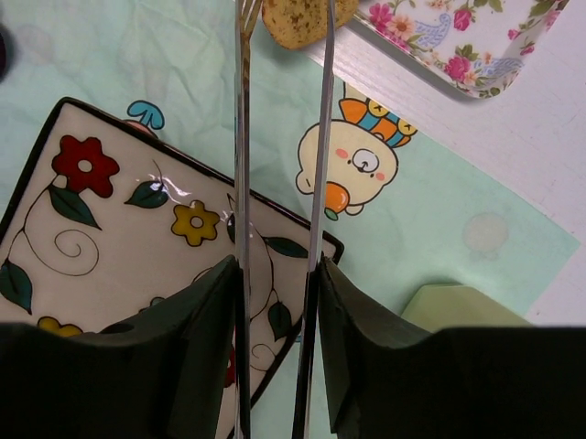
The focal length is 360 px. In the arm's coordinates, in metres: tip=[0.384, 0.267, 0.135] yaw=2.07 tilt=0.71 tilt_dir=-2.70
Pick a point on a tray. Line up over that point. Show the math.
Tray: at (477, 43)
Going straight down, the gripper lands at: (277, 222)
Error right in the image ≈ 0.137 m
Error up in the image ≈ 0.124 m
Image right, in the arm's axes = (cos(yaw), sin(yaw)) = (cos(2.07), sin(2.07)) = (-0.479, 0.878)
Image up, in the arm's axes = (-sin(yaw), cos(yaw)) = (-0.878, -0.479)
Move = error right × image right + error up × image up = 0.137 × (-0.479, 0.878) + 0.124 × (-0.878, -0.479) = (-0.174, 0.061) m
Target = tip + move = (0.384, 0.267) + (-0.174, 0.061) = (0.210, 0.328) m
Length of the move = √((-0.174)² + 0.061²) = 0.184 m
Already lined up (within 0.02 m)? 0.184 ≥ 0.02, so no
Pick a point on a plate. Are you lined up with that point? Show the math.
Plate: at (116, 219)
Going straight down, the gripper lands at: (277, 222)
Error right in the image ≈ -0.112 m
Error up in the image ≈ 0.001 m
Image right, in the arm's axes = (cos(yaw), sin(yaw)) = (cos(2.07), sin(2.07)) = (-0.479, 0.878)
Image up, in the arm's axes = (-sin(yaw), cos(yaw)) = (-0.878, -0.479)
Move = error right × image right + error up × image up = -0.112 × (-0.479, 0.878) + 0.001 × (-0.878, -0.479) = (0.053, -0.099) m
Target = tip + move = (0.384, 0.267) + (0.053, -0.099) = (0.437, 0.168) m
Length of the move = √(0.053² + (-0.099)²) = 0.112 m
Lined up (within 0.02 m)? 0.112 ≥ 0.02, so no
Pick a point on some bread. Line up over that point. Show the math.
Bread: at (296, 23)
Going straight down, the gripper lands at: (277, 222)
Error right in the image ≈ 0.012 m
Error up in the image ≈ 0.124 m
Image right, in the arm's axes = (cos(yaw), sin(yaw)) = (cos(2.07), sin(2.07)) = (-0.479, 0.878)
Image up, in the arm's axes = (-sin(yaw), cos(yaw)) = (-0.878, -0.479)
Move = error right × image right + error up × image up = 0.012 × (-0.479, 0.878) + 0.124 × (-0.878, -0.479) = (-0.115, -0.049) m
Target = tip + move = (0.384, 0.267) + (-0.115, -0.049) = (0.269, 0.218) m
Length of the move = √((-0.115)² + (-0.049)²) = 0.125 m
Already lined up (within 0.02 m)? 0.125 ≥ 0.02, so no
